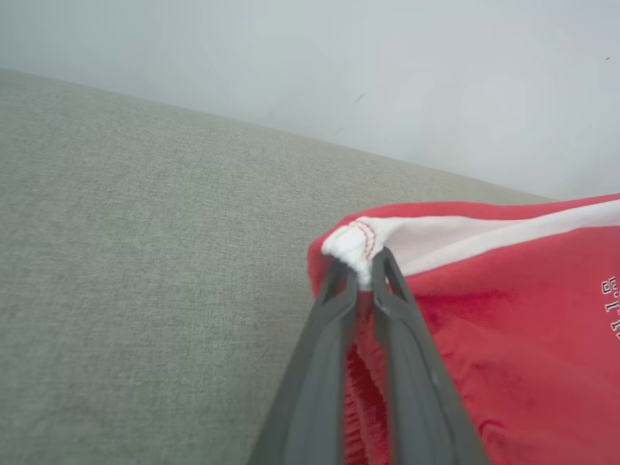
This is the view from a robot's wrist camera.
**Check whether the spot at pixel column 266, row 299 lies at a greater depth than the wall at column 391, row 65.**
Nope.

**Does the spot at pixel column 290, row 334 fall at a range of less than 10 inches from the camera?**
Yep.

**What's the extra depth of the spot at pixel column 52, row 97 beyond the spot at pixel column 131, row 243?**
Approximately 3.0 inches.

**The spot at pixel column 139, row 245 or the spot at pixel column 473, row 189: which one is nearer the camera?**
The spot at pixel column 139, row 245.

